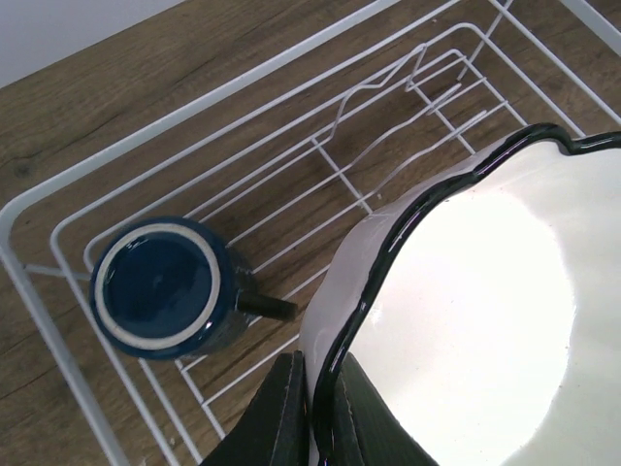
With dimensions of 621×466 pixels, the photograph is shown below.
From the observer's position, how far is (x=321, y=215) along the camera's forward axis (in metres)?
0.34

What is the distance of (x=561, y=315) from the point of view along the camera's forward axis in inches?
5.59

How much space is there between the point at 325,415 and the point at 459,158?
33.2 cm

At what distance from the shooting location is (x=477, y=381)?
139 mm

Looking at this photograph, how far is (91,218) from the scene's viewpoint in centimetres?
32.6

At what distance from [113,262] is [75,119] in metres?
0.22

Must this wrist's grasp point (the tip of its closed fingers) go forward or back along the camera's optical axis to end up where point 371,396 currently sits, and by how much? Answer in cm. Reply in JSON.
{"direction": "back", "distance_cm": 2.7}

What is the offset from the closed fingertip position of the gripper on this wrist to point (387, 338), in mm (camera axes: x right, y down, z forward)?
(25, 1, 37)

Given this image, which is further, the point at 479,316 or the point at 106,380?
the point at 106,380

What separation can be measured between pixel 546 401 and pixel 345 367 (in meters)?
0.11

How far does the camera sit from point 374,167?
0.35 meters

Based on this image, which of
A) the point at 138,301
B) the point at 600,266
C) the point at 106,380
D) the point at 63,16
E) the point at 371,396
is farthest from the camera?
the point at 63,16

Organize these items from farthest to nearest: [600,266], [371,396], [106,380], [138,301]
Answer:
[106,380]
[138,301]
[600,266]
[371,396]

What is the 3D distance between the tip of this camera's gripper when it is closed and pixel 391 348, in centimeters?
4.6

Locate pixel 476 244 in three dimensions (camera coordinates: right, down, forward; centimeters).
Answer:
(5.7, 0.3, 13.3)

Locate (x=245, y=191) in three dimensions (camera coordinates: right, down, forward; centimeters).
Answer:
(-6.1, -3.9, 33.7)

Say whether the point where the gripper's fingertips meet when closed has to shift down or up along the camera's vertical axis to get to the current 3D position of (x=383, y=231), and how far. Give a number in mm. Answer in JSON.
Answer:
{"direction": "up", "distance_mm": 36}

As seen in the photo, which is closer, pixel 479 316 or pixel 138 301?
pixel 479 316

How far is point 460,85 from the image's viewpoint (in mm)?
379

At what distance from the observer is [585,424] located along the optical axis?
0.460ft

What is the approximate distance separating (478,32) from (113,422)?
1.479 ft

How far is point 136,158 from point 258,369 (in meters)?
0.22

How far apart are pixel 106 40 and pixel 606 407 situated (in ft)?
1.56

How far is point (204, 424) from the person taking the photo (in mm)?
284

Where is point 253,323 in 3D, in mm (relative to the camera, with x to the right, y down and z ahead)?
(-49, 70, 306)

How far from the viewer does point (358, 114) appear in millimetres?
366
